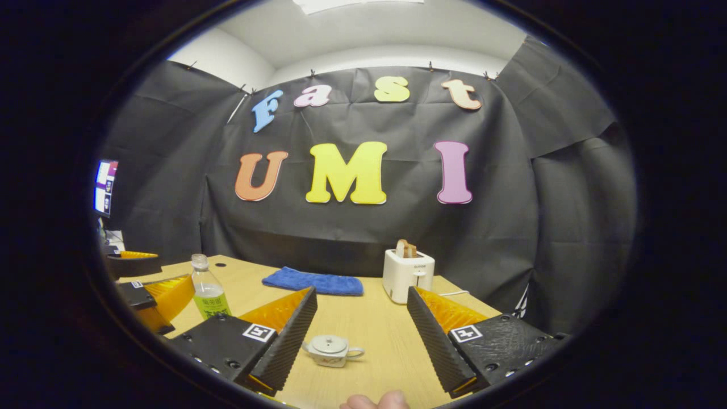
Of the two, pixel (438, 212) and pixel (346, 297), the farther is pixel (438, 212).
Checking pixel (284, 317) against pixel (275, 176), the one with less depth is pixel (284, 317).
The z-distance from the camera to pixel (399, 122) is 75 cm.
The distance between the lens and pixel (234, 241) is 77 cm.
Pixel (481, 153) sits 65 cm from the camera.
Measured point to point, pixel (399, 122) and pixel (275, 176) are 66 cm apart.
